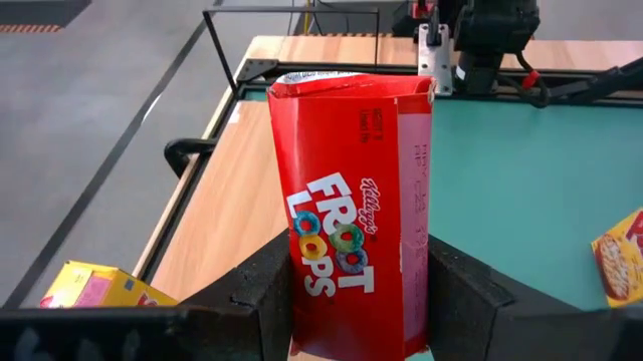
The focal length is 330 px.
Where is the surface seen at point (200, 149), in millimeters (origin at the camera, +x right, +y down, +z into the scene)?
(-173, -47, 454)

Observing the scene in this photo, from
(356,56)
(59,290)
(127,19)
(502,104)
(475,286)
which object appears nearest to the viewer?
(475,286)

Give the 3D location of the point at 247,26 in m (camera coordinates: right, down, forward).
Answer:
(-0.530, -1.086, 2.236)

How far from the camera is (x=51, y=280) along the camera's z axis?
132.8cm

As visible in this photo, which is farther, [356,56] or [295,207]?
[356,56]

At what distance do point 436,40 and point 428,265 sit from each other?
0.547 metres

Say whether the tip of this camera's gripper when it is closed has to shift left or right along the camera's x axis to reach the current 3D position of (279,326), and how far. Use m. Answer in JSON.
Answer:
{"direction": "left", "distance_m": 0.020}

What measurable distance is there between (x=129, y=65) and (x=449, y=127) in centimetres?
234.7

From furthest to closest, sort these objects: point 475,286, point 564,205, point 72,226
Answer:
point 72,226, point 564,205, point 475,286

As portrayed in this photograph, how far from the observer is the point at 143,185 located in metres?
1.568

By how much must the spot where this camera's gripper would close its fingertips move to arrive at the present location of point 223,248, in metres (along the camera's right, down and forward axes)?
(-0.116, 0.049, 0.232)

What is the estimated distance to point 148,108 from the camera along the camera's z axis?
1881 mm

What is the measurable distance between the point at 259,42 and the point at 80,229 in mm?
1371

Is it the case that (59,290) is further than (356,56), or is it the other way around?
(356,56)

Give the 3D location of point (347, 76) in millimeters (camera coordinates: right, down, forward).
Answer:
(5, -25, 77)

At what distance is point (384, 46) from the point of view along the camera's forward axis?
0.572 meters

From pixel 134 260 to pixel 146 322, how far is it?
1.551 metres

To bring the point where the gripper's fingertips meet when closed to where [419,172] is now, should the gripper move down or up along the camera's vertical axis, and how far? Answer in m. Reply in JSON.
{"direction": "up", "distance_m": 0.022}

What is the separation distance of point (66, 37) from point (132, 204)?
1819 mm

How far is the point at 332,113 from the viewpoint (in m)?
0.073

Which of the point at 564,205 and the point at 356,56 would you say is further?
the point at 356,56

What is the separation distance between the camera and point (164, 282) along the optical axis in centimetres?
32.5

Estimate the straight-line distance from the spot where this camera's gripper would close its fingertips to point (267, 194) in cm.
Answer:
27.8

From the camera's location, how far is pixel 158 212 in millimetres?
1472

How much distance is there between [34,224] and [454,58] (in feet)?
6.150

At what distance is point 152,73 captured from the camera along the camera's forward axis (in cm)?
206.5

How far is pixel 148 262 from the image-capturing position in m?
0.372
